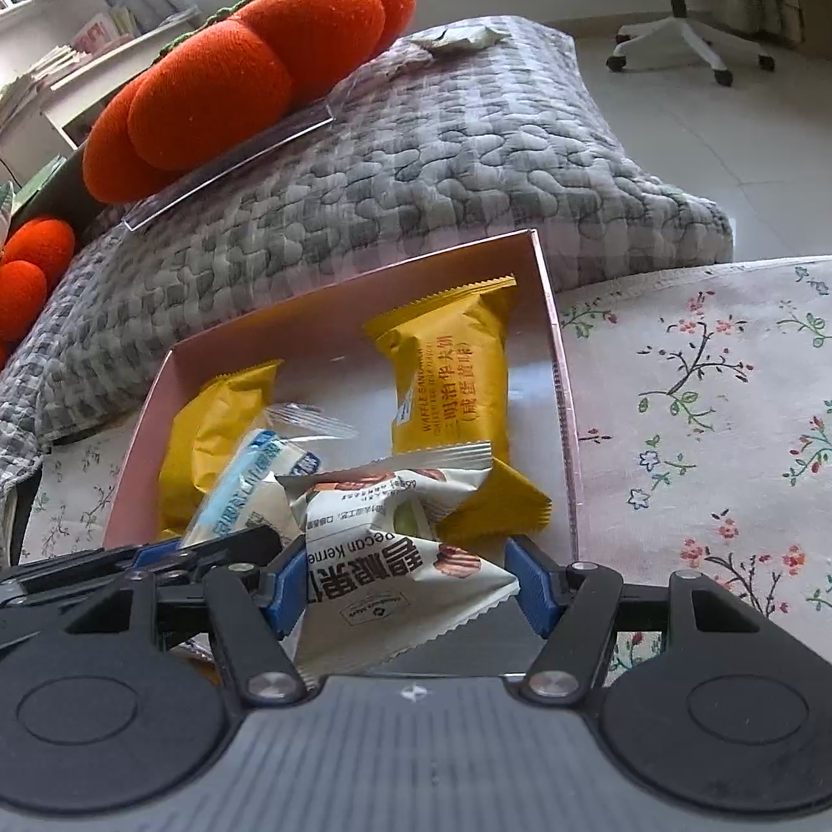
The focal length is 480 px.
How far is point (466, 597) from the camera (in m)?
0.12
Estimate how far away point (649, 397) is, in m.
0.20
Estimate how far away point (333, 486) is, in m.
0.14
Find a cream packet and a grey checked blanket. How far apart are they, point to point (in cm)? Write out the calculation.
Cream packet: pixel (389, 587), depth ≈ 12.3 cm
Grey checked blanket: pixel (439, 154), depth ≈ 24.6 cm
Offset in the image plane ≈ 20.8 cm
Depth offset = 24.6 - 12.3 = 12.3 cm
Total distance = √(offset in the image plane² + depth offset²) = √(20.8² + 12.3²) = 24.2 cm
